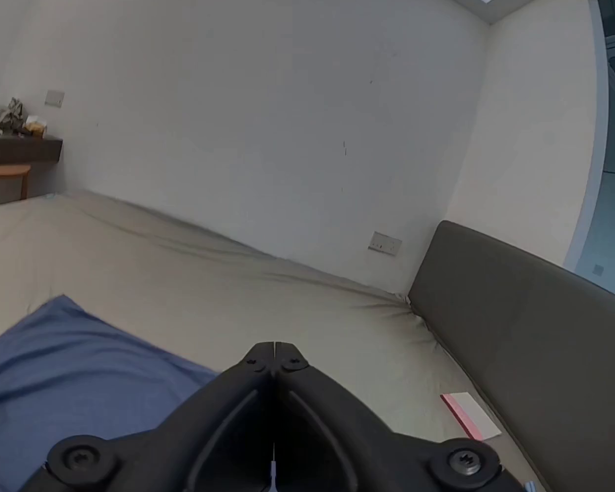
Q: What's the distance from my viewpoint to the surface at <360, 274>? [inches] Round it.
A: Depth: 60 inches.
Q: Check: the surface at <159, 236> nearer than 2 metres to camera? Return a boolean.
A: true
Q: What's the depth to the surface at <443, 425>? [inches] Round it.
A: Estimated at 24 inches.
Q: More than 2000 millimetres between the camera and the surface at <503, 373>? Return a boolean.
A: false
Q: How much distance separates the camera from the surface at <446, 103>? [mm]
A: Its depth is about 1317 millimetres.
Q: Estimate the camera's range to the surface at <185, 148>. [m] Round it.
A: I'd estimate 1.27 metres.
